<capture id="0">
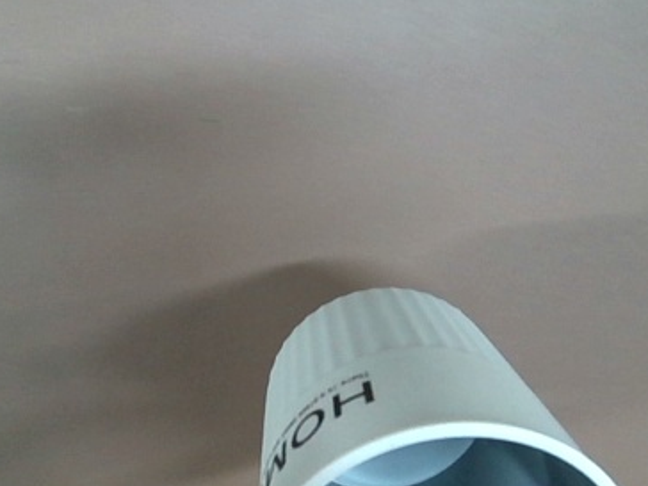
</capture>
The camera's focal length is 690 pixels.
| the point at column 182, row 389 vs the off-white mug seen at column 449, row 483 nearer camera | The off-white mug seen at column 449, row 483. |
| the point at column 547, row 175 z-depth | 10.7 in. |
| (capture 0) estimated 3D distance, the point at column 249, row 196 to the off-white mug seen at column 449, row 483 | 5.1 in. |
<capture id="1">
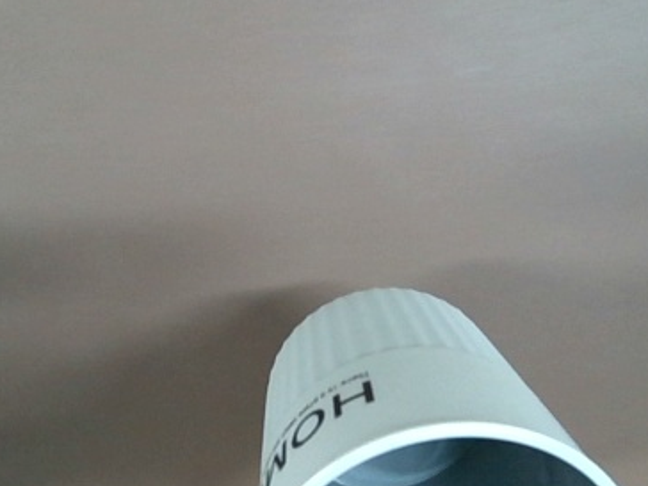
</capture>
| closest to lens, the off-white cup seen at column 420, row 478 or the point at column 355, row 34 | The off-white cup seen at column 420, row 478. |
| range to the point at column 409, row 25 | 11.2 in. |
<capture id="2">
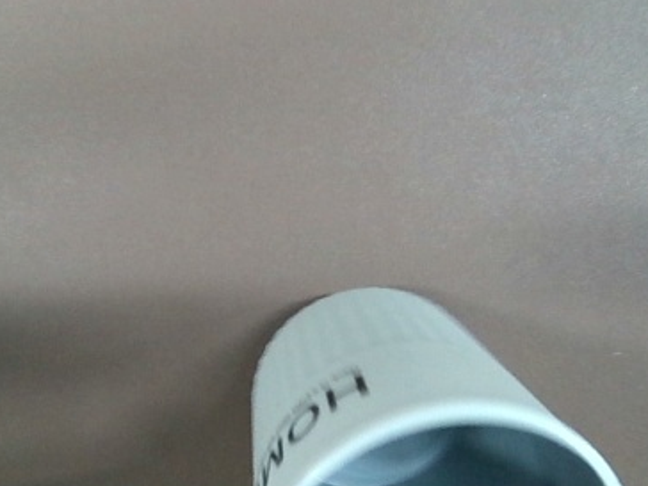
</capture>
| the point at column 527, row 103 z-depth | 9.1 in. |
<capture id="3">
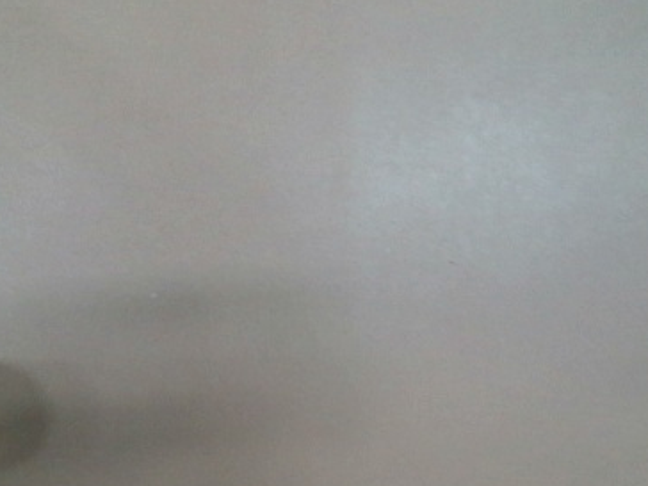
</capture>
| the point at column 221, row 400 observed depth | 20.8 in. |
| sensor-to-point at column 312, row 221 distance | 20.6 in. |
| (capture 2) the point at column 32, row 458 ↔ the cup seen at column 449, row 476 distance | 5.8 in. |
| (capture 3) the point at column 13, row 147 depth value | 20.5 in. |
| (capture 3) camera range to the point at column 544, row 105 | 20.4 in. |
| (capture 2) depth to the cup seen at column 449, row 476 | 8.2 in. |
